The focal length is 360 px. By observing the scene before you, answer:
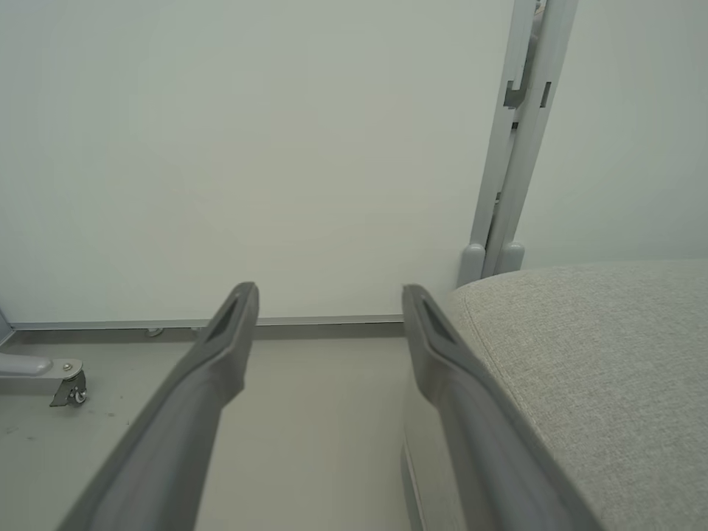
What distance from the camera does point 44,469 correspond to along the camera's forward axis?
0.519 meters

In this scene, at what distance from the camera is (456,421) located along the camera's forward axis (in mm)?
75

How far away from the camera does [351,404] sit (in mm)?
654

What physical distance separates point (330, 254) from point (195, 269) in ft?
0.842

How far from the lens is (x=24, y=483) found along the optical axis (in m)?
0.498

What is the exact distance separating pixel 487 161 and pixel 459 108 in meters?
0.101

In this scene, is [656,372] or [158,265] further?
[158,265]

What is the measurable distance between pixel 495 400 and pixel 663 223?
800mm

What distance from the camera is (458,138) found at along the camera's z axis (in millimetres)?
574

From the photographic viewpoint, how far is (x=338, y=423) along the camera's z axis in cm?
61.9

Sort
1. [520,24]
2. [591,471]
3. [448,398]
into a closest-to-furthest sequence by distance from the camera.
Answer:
[448,398] → [591,471] → [520,24]

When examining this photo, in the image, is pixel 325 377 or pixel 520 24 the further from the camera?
pixel 325 377

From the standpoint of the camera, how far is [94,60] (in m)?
0.463

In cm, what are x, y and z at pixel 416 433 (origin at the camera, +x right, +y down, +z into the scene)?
(7.0, 19.0, 41.7)

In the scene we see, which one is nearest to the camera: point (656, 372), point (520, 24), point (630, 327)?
point (656, 372)

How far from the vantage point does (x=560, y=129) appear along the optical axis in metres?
0.578

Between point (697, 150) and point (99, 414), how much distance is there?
111.1 centimetres

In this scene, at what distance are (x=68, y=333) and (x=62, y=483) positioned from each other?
1.301 ft

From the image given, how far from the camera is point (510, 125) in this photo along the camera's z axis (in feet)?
1.890

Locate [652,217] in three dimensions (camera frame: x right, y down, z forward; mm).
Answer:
(518, -84, 666)

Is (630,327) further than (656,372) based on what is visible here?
Yes

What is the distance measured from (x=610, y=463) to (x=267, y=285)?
1.859 ft

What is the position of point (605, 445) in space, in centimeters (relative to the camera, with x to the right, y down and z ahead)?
(15.4, 11.0, 23.2)
